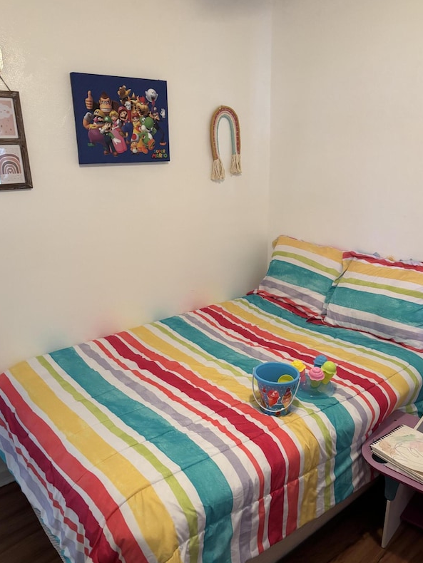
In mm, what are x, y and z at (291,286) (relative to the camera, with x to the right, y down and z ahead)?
(472, 28, 2723)

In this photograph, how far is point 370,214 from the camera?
8.37 feet

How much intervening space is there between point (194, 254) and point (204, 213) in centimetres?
25

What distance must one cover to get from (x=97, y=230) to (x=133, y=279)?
1.15 ft

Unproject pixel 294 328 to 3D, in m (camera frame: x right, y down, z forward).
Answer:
(0.45, 0.26, 2.47)

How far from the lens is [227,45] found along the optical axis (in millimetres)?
2669

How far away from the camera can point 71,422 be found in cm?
169

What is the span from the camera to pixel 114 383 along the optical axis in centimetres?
197

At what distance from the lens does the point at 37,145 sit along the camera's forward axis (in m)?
2.11

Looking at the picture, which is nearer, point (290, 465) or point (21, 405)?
point (290, 465)

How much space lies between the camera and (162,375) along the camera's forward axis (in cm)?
202

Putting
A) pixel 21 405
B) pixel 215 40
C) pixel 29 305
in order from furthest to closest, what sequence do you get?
pixel 215 40 → pixel 29 305 → pixel 21 405

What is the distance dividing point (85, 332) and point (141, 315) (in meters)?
0.35

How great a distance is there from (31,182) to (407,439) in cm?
192

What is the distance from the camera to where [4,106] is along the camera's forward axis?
197 cm

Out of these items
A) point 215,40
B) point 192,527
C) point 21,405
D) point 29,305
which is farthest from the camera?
point 215,40

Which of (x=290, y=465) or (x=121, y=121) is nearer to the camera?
(x=290, y=465)

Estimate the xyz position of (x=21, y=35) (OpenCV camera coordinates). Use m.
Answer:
(-0.81, -1.04, 1.98)

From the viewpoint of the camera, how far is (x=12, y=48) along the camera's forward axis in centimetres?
197

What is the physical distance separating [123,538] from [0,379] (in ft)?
3.72

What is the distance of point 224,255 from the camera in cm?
295

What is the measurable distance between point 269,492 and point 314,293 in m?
1.32

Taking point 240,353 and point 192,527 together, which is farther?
point 240,353
